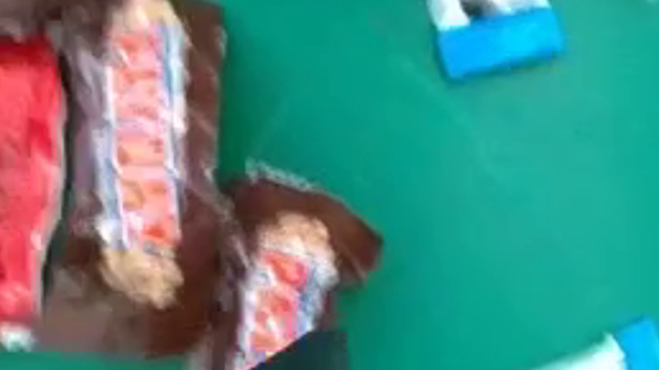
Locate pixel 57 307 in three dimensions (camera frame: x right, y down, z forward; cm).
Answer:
(-6.3, 2.9, 20.7)

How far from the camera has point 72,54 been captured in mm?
217

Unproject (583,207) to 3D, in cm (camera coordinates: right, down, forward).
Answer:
(7.1, 0.6, 22.2)

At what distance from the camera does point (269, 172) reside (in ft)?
0.749

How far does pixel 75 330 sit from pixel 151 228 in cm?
3.1

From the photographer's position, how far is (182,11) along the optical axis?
22.0 cm

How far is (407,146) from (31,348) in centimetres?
10.6

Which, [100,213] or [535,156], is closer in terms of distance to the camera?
[100,213]

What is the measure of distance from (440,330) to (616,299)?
0.049 meters

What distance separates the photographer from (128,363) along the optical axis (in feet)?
0.725

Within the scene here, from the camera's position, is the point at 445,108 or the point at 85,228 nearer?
the point at 85,228

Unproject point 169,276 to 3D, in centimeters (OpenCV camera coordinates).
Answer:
(-3.6, 2.2, 20.3)

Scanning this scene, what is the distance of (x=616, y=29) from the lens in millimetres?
231

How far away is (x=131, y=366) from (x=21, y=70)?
80mm

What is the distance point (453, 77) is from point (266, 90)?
0.167ft

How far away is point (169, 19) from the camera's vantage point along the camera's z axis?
0.217 m

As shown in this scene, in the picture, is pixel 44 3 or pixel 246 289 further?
pixel 44 3

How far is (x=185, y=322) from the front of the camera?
8.19 inches

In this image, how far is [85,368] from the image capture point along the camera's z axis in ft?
0.727

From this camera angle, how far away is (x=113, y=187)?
20.3 centimetres

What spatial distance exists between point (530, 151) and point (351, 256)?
0.197ft
